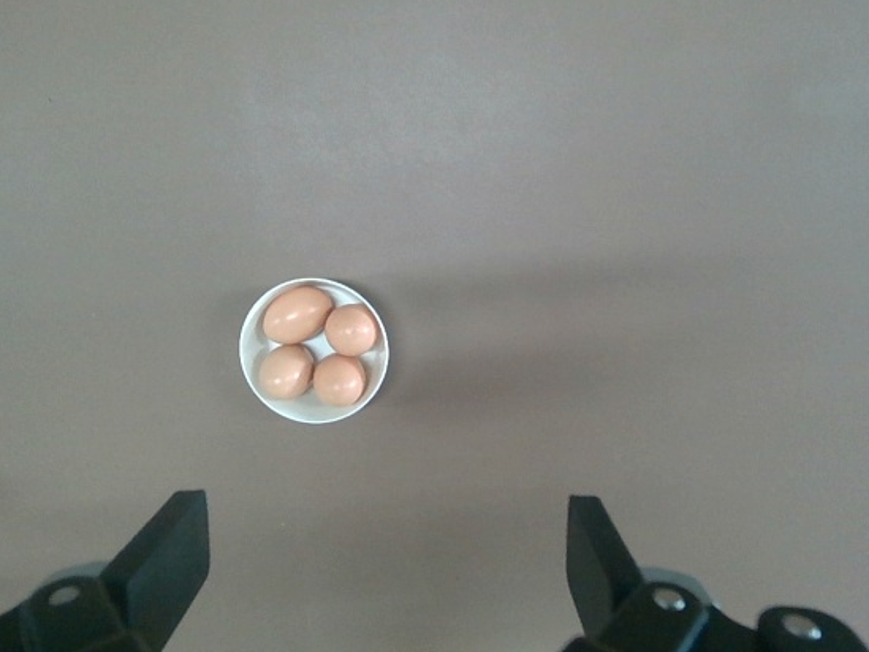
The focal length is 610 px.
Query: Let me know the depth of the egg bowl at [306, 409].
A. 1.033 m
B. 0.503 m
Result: B.
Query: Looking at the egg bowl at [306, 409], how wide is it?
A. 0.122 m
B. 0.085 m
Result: A.
